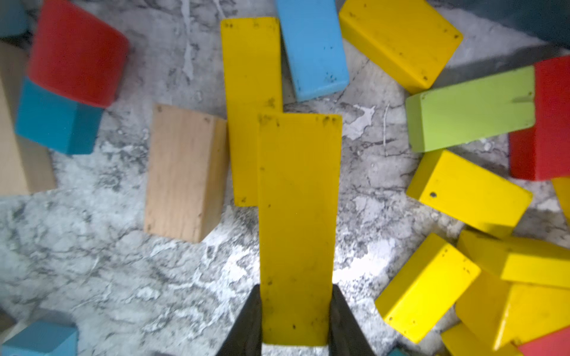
Depth-wise, which is further back, the short yellow block near column 438, row 273 or the yellow bar near column 299, row 138?
the short yellow block

Not the pixel distance, the real one: how far is the short yellow block near column 438, row 273 from the red block near column 80, row 49?
210mm

The short yellow block near column 438, row 273 length?
59mm

How far is the red block near column 80, row 49 from me, looking through this camera?
88mm

